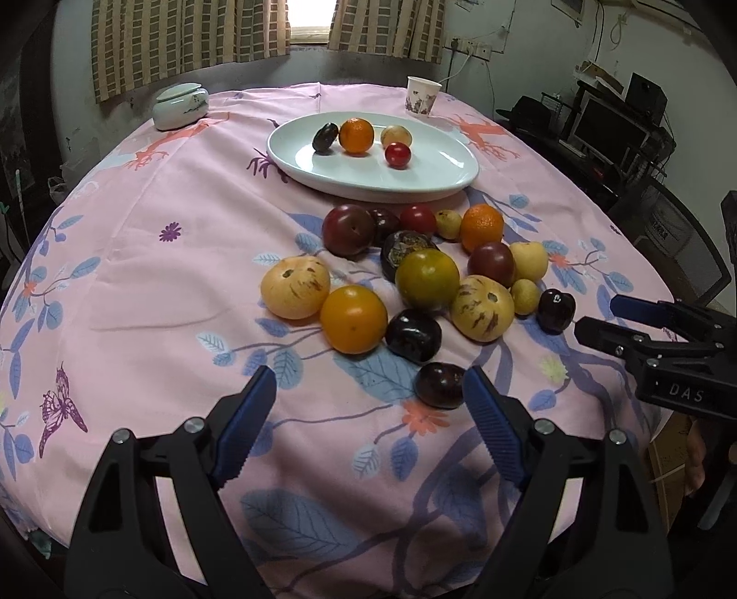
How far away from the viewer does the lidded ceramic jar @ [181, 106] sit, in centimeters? 39.1 centimeters
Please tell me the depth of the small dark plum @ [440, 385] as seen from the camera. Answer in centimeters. 13.6 centimeters
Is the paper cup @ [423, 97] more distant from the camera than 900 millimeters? no
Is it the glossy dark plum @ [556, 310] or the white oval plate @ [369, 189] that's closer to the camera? the glossy dark plum
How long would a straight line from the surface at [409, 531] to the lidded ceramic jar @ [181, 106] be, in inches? 27.5 inches
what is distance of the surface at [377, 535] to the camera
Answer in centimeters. 8.9 centimeters
